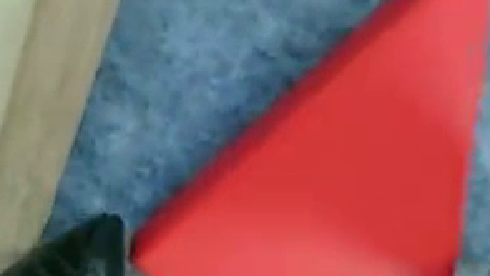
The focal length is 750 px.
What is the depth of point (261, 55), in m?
0.11
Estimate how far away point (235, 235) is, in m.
0.11
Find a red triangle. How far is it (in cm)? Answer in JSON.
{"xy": [309, 243], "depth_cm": 11.1}
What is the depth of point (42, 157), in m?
0.10
